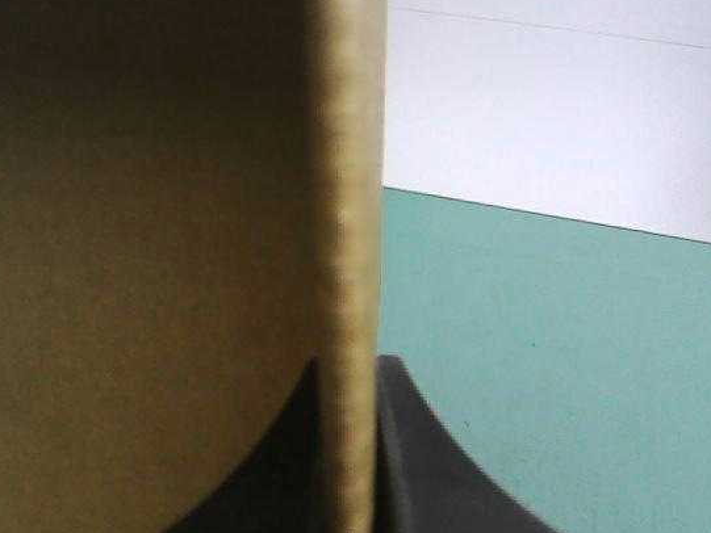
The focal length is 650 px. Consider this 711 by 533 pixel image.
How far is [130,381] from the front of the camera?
175 millimetres

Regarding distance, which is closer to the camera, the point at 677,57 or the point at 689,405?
the point at 689,405

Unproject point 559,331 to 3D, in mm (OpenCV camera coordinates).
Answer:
(161, 51, 520)

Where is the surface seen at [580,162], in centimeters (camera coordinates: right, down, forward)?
(21.8, -10.2, 63.2)

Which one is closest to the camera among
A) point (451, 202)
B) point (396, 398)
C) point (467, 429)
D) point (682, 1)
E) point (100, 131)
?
point (396, 398)

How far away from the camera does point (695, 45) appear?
2.334 ft

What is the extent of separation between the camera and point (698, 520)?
438 millimetres

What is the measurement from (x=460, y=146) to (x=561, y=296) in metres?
0.184

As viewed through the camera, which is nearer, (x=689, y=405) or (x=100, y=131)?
(x=100, y=131)

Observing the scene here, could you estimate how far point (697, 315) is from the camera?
537mm

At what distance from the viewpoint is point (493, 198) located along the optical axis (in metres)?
0.598

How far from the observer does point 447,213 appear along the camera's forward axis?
0.590 metres

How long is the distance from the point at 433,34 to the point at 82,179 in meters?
0.642

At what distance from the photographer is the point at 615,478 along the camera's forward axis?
452 millimetres

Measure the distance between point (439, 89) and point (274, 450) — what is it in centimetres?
64.2

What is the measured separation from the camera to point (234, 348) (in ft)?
0.560

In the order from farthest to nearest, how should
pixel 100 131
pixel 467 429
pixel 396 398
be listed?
1. pixel 467 429
2. pixel 100 131
3. pixel 396 398

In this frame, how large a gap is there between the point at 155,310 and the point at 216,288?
17mm

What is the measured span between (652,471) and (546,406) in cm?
7.8

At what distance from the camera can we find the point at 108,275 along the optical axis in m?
0.171

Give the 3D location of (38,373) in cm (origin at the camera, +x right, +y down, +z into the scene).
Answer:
(-8.5, 2.9, 17.7)

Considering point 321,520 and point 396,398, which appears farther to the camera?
point 396,398

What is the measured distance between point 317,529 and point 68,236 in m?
0.129
